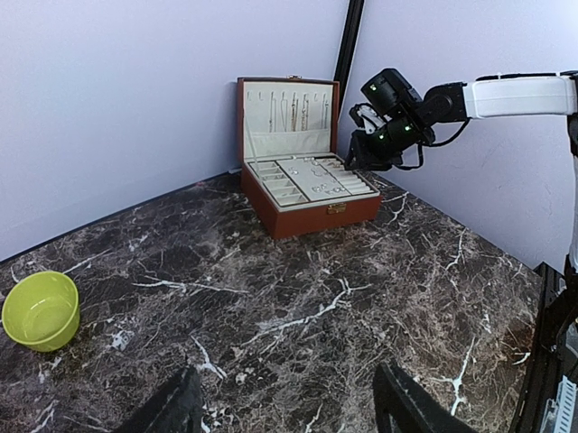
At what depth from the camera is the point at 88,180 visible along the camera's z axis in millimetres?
469

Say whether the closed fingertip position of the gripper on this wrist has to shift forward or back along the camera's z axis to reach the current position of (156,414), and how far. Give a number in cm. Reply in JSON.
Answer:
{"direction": "back", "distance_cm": 3.1}

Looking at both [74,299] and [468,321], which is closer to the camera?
[74,299]

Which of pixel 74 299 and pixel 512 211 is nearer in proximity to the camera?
pixel 74 299

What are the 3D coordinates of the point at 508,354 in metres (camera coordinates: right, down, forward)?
(0.368, 0.222, 0.372)

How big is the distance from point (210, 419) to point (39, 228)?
0.430m

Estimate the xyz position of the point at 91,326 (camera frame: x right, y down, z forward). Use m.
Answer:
(-0.248, 0.141, 0.335)

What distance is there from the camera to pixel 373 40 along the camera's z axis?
72.3cm

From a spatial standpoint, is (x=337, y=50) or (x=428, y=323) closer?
(x=428, y=323)

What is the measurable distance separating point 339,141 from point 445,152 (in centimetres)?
34.0

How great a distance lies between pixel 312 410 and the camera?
30.2 centimetres

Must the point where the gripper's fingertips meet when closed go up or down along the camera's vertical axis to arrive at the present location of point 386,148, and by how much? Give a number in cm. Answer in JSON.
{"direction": "up", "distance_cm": 17.4}

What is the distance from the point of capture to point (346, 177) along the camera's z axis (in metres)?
0.619

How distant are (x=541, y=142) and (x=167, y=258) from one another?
80.2 cm

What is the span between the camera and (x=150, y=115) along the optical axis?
19.68 inches

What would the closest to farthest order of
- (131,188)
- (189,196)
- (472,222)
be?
(131,188)
(189,196)
(472,222)

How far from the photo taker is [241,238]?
52.0cm

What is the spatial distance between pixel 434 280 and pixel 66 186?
26.12 inches

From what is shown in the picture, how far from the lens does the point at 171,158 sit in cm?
58.2

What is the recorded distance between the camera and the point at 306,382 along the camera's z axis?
33.2cm

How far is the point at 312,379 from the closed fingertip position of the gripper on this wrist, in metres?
0.281

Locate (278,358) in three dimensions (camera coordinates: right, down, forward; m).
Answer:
(-0.004, 0.172, 0.353)

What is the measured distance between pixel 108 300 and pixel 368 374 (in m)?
0.360

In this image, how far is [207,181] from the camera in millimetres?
644

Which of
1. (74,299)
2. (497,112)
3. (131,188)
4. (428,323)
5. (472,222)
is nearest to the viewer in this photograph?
(74,299)

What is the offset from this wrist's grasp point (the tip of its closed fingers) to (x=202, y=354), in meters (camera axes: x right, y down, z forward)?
(-0.097, 0.111, 0.248)

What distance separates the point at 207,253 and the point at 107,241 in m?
0.175
